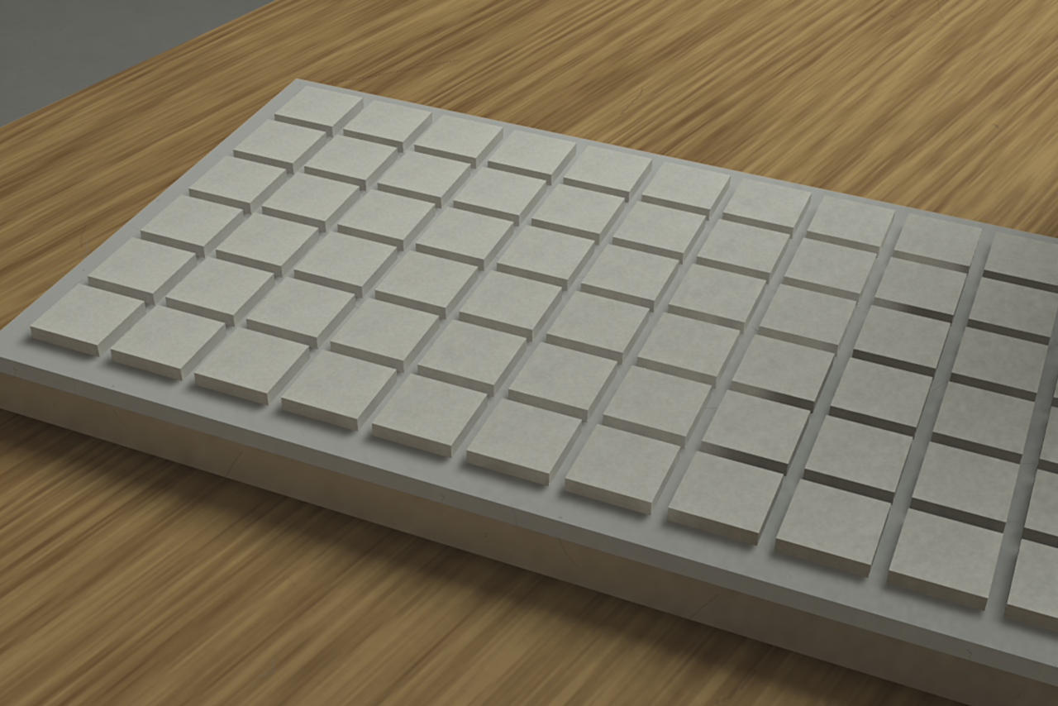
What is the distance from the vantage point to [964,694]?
24.3 centimetres

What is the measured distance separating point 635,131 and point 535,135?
0.149ft

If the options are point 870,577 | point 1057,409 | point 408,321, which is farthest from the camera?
point 408,321

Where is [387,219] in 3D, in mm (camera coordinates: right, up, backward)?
(-31, 29, -331)

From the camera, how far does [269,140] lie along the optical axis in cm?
35.8

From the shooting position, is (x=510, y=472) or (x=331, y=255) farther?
(x=331, y=255)

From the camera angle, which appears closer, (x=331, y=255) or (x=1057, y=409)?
(x=1057, y=409)

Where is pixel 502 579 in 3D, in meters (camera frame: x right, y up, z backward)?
(-0.005, -0.040, -0.268)

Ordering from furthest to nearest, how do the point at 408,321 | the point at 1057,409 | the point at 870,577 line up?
the point at 408,321 → the point at 1057,409 → the point at 870,577

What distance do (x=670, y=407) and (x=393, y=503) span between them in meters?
0.054

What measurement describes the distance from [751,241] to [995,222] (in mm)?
75

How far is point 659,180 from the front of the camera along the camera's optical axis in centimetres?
34.4

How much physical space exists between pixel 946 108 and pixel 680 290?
139 mm

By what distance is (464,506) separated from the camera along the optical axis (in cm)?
26.5

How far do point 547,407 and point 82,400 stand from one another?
0.294 feet

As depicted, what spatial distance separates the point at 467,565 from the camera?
0.271 m

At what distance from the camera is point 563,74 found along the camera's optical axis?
16.64 inches

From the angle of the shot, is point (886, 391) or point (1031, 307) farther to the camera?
point (1031, 307)

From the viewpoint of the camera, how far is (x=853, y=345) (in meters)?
0.300

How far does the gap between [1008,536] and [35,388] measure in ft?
0.602

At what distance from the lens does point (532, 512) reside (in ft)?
0.858

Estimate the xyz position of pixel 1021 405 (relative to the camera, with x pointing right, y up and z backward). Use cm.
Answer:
(9.2, -1.0, -28.1)

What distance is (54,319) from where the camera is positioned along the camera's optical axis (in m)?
0.300
